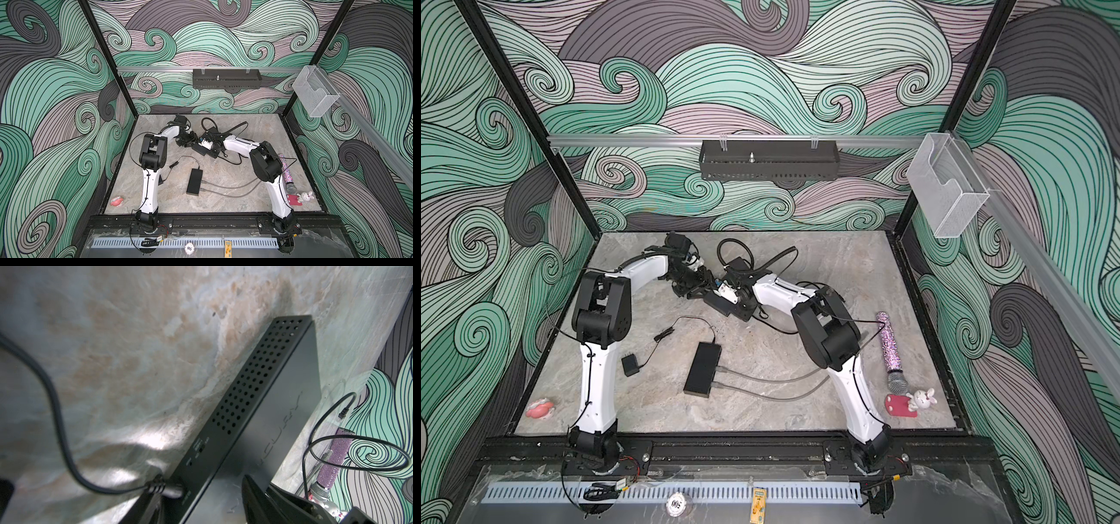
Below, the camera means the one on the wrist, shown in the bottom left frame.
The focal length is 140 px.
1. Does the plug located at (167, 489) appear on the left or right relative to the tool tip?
left
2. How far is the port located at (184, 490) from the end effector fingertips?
0.5 inches
